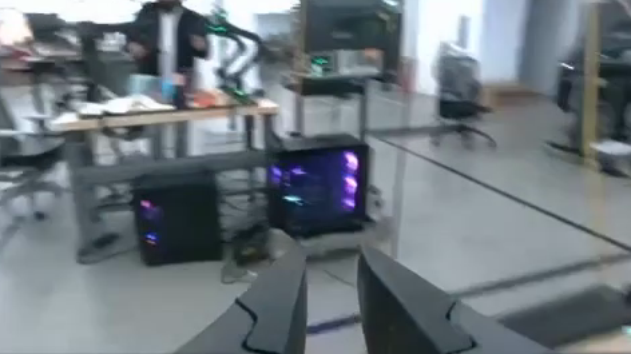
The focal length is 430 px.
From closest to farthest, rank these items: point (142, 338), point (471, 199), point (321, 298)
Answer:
point (142, 338) < point (321, 298) < point (471, 199)

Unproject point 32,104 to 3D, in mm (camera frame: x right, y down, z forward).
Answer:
(-2304, -588, 3398)

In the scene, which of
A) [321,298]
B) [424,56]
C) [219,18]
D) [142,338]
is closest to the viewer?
[142,338]

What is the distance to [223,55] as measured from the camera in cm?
318.6

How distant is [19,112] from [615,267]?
4.17 m

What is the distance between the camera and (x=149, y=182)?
2391 millimetres

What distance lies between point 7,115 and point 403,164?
3.50m

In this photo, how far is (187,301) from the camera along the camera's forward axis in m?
2.17

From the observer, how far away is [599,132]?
466.6 cm

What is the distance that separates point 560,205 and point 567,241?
646mm

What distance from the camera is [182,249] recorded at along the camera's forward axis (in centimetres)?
251.2

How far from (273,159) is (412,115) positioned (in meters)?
4.03

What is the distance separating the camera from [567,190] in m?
3.88

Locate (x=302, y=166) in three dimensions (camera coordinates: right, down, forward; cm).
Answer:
(-7.6, -5.8, 244.1)

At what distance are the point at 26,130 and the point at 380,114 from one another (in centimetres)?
429.6

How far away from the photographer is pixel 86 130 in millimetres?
2257

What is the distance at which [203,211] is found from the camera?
2487 millimetres

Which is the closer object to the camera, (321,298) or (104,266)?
(321,298)

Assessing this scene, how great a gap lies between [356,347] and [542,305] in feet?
3.00

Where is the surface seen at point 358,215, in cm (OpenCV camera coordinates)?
(26.0, 23.8, 264.6)

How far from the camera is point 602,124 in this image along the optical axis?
463.4 centimetres

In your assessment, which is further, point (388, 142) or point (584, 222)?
point (388, 142)
